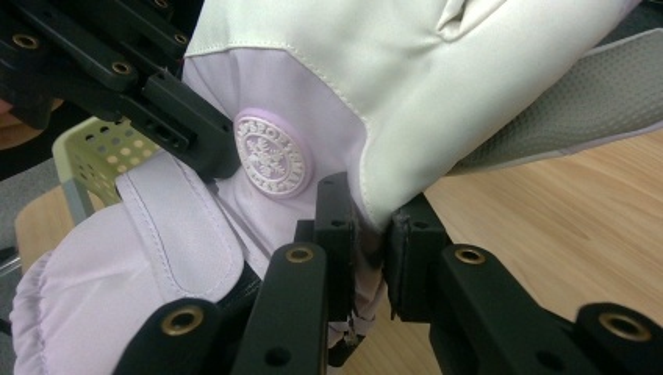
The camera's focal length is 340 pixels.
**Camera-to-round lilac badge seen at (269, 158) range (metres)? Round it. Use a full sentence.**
The round lilac badge seen at (269, 158) sits 0.10 m from the camera.

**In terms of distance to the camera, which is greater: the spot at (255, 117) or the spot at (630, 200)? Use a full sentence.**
Checking the spot at (255, 117) against the spot at (630, 200), the farther from the camera turns out to be the spot at (630, 200).

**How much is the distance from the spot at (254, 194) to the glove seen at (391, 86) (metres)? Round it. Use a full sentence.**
The 3D distance between the spot at (254, 194) and the glove seen at (391, 86) comes to 0.05 m.

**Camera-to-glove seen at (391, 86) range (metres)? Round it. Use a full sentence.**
The glove seen at (391, 86) appears at a camera distance of 0.08 m.

